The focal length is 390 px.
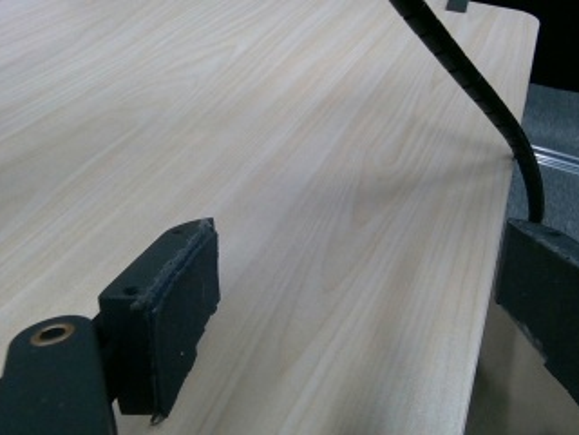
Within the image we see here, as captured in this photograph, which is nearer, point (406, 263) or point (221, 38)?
point (406, 263)

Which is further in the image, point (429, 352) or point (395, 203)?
point (395, 203)

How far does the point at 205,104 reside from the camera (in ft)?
0.914

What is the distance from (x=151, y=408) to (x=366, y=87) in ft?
0.873

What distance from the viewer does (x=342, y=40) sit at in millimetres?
341

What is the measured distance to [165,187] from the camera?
0.224 meters

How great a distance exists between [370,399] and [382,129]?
17.1 cm

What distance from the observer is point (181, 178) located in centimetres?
22.8

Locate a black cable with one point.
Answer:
(485, 100)

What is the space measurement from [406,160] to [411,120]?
0.141 ft

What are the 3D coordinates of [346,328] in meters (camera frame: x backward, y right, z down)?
(-0.162, 0.024, 0.046)

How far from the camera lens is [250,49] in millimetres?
332

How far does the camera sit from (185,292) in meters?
0.082

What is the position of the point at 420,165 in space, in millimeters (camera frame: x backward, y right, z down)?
(-229, 79, -31)

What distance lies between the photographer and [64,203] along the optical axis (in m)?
0.218

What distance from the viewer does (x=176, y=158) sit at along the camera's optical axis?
0.790 ft

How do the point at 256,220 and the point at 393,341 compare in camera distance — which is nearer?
the point at 393,341

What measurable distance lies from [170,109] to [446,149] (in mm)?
184
